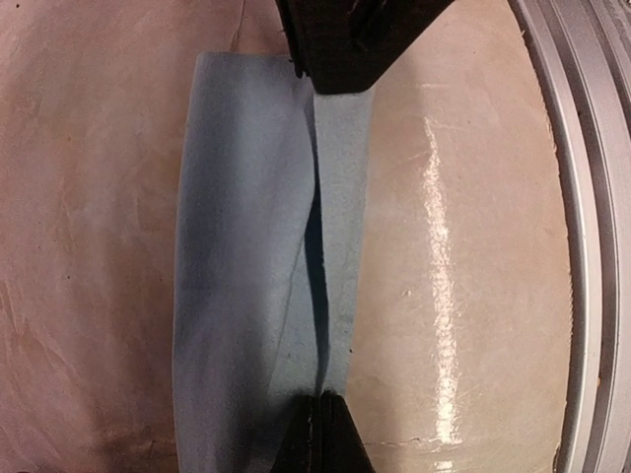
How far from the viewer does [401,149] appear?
0.327 feet

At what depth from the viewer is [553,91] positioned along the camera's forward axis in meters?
0.099

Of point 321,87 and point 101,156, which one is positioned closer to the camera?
point 321,87

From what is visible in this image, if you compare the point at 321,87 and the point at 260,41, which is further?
the point at 260,41

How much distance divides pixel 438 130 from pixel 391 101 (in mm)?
17

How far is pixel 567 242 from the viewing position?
0.317 feet

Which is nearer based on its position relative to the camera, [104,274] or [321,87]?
[321,87]

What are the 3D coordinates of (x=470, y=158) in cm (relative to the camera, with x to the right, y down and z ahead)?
(4.8, -2.4, 9.9)

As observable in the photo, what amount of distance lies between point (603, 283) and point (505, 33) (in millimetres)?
99

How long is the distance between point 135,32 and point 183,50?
2.7 centimetres

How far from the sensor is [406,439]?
95mm

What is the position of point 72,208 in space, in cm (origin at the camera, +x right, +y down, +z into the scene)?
(-8.6, -1.0, 10.2)

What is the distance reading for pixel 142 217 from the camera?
0.101 metres

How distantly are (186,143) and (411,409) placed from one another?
10.8 cm

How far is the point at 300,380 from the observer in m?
0.095

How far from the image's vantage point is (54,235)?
0.102 m

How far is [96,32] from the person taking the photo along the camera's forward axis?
4.18 inches

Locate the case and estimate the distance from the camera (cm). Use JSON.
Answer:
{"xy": [246, 256], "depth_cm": 9.5}
